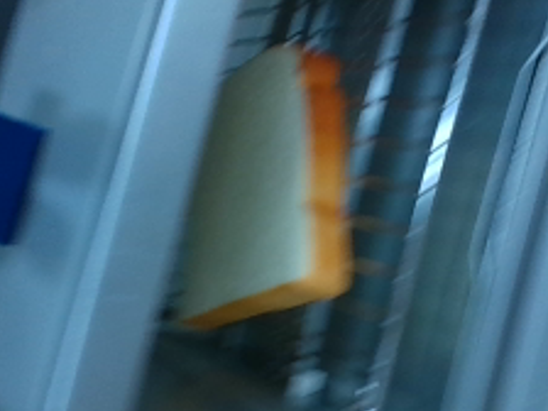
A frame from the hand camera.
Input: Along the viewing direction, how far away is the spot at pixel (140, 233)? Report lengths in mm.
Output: 244 millimetres
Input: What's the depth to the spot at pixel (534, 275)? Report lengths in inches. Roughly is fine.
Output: 12 inches
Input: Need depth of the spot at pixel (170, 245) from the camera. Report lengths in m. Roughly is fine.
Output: 0.25 metres
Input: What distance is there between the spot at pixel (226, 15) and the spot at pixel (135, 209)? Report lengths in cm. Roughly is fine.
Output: 7 centimetres
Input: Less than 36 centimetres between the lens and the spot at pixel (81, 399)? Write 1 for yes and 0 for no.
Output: 1
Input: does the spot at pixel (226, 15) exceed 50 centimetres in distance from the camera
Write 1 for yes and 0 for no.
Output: 0
